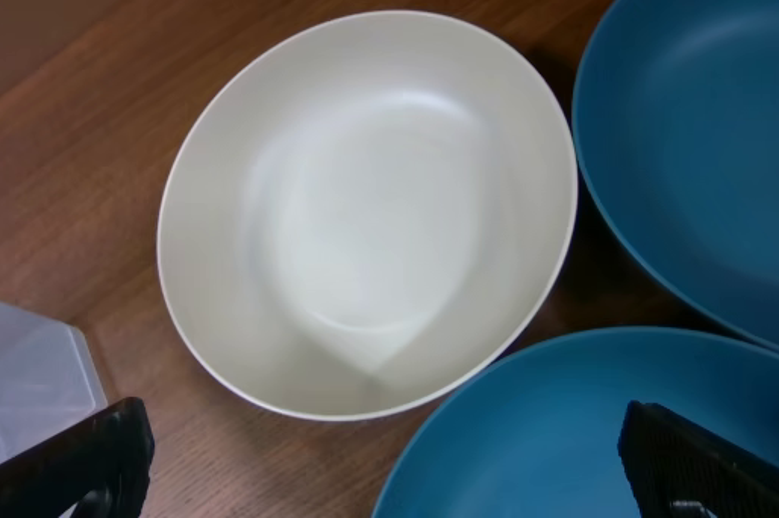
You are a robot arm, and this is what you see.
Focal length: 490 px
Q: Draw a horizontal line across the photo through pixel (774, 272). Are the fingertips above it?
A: no
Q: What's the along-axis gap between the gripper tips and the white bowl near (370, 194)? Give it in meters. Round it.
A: 0.19 m
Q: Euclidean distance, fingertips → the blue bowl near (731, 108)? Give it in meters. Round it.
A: 0.24 m
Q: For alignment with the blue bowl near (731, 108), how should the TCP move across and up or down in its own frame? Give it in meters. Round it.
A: right: 0.16 m; up: 0.03 m
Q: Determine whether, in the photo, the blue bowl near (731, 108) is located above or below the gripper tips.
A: above
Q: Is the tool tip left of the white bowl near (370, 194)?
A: no
